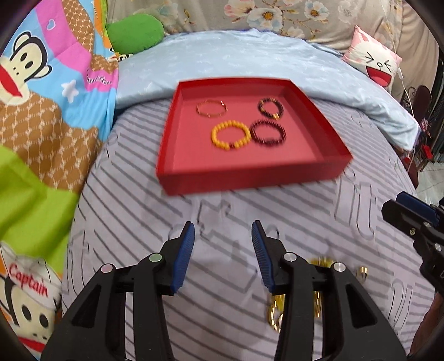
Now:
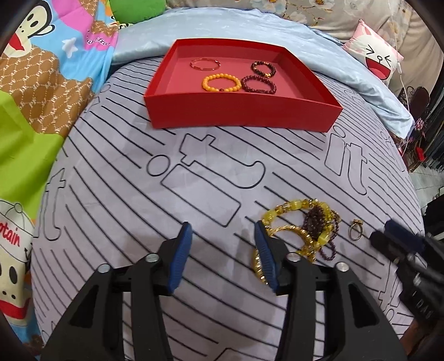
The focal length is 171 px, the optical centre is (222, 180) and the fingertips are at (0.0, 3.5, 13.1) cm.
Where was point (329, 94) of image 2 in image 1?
[339, 140]
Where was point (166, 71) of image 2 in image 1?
[173, 125]
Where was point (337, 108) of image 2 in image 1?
[348, 158]
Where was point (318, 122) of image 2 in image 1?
[329, 173]
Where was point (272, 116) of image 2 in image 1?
[285, 176]
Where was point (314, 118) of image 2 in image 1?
[325, 170]
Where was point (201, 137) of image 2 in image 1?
[216, 205]
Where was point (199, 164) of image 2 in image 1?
[217, 234]
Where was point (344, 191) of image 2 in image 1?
[352, 240]
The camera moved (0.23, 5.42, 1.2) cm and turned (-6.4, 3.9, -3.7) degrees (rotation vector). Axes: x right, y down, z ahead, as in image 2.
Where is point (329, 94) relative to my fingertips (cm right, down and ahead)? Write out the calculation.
Same point in image 1: (339, 140)
Lens distortion: too large to triangulate
Depth by eye ≈ 18.7 cm
Right of the camera ≈ 15.5 cm
Down from the camera ≈ -12.4 cm
Offset = (right, down, depth) - fingertips = (15.5, -12.4, 18.7) - (0.0, 3.5, 13.1) = (15.5, -15.9, 5.6) cm
Would the fingertips close on that exact spot? no
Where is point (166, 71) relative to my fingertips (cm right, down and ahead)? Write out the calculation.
Same point in image 1: (173, 125)
Lens distortion: too large to triangulate
Depth by eye ≈ 22.0 cm
Right of the camera ≈ -8.7 cm
Down from the camera ≈ -17.2 cm
Offset = (right, down, depth) - fingertips = (-8.7, -17.2, 22.0) - (0.0, 3.5, 13.1) = (-8.7, -20.7, 8.9) cm
Would the fingertips close on that exact spot? no
